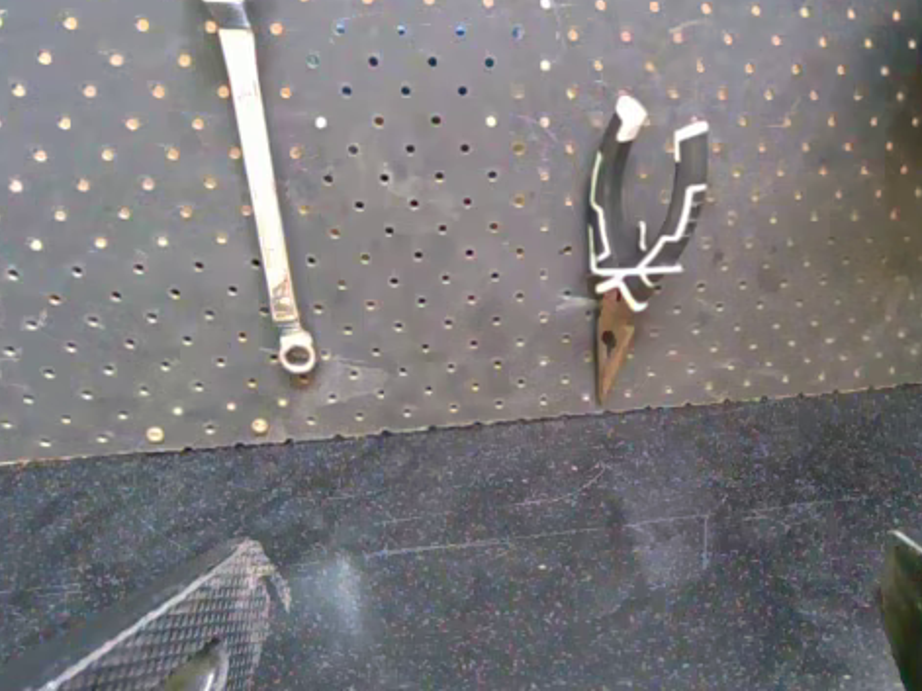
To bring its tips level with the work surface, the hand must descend 15.1 centimetres.
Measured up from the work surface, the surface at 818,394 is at 0.0 centimetres.
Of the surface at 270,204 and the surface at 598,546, the surface at 598,546 is lower.
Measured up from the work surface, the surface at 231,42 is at 20.2 centimetres.
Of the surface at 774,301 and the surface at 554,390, the surface at 774,301 is higher.
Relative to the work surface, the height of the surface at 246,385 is 3.6 centimetres.
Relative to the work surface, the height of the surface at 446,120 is 16.9 centimetres.
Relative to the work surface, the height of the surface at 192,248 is 11.2 centimetres.
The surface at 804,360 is 2.7 centimetres above the work surface.
